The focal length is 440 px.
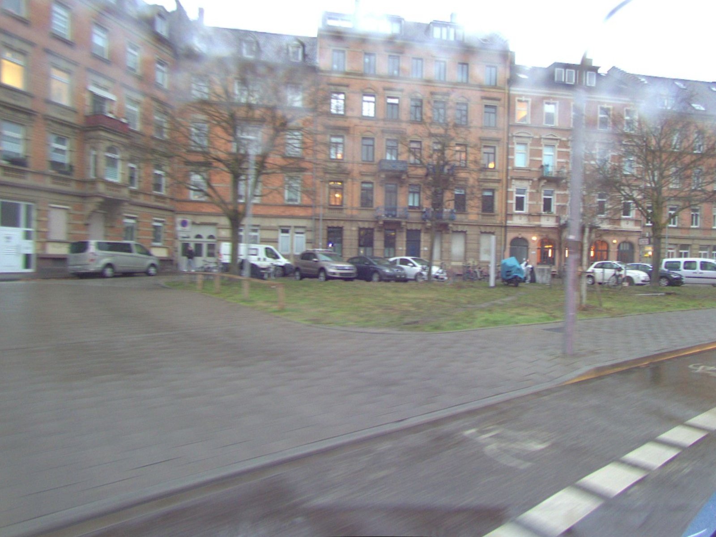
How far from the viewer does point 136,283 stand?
2043 centimetres

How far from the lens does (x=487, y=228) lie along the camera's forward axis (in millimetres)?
36746

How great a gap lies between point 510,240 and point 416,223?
829 centimetres

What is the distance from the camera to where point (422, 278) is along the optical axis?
2113 centimetres

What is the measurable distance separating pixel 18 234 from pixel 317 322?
22877mm

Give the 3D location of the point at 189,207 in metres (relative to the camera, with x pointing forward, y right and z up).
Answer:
(34.14, -12.62, 4.41)

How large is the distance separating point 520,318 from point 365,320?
12.7 ft

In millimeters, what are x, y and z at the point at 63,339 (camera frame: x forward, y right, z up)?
(7216, -4595, -1064)

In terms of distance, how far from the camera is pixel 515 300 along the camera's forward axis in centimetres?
1512

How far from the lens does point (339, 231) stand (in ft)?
128

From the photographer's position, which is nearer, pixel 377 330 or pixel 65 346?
pixel 65 346

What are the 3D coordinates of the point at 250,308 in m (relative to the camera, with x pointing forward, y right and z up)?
(11.03, -2.61, -0.95)

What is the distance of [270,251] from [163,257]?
8.31 meters

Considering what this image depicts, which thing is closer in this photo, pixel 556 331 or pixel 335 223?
pixel 556 331

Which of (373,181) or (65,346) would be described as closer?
(65,346)

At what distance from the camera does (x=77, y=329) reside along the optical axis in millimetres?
8055

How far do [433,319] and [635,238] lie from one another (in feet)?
119

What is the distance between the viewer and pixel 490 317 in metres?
10.5

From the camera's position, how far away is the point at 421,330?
341 inches

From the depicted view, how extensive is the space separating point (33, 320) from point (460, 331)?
834 cm

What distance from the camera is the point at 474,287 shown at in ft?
65.0

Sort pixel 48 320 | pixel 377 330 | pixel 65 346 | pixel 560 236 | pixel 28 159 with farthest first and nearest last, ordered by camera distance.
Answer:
pixel 560 236 → pixel 28 159 → pixel 48 320 → pixel 377 330 → pixel 65 346

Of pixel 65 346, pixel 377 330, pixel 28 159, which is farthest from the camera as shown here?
pixel 28 159
